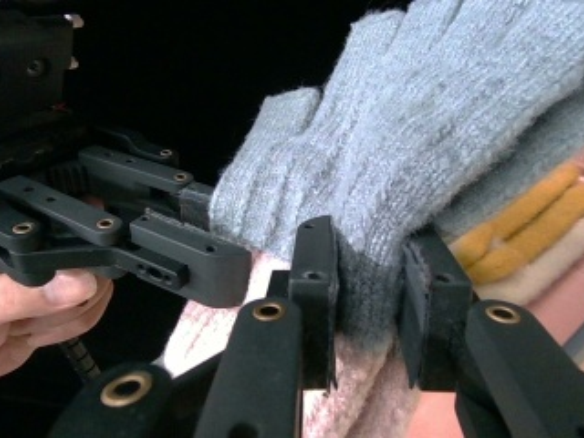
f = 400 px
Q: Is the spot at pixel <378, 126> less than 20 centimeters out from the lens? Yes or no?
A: yes
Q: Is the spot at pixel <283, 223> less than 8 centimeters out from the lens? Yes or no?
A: no
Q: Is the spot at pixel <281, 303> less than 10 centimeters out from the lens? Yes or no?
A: yes
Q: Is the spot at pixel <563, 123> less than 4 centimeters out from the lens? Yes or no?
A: no
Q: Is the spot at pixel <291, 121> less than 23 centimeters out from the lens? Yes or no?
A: yes
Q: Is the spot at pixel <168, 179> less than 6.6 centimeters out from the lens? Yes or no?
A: no
